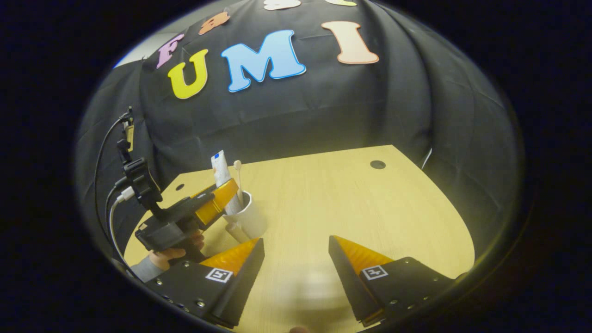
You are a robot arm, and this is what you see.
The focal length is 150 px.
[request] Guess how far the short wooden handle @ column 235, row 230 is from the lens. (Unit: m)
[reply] It's 0.215 m away.
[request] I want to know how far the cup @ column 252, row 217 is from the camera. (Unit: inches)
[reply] Close to 10.8 in.
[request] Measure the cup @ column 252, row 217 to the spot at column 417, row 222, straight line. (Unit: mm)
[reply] 364 mm
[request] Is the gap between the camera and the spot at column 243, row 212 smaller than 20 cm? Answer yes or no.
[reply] No.
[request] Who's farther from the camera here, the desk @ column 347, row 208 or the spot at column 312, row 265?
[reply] That's the desk @ column 347, row 208.
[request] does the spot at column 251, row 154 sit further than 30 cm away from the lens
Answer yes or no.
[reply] Yes.
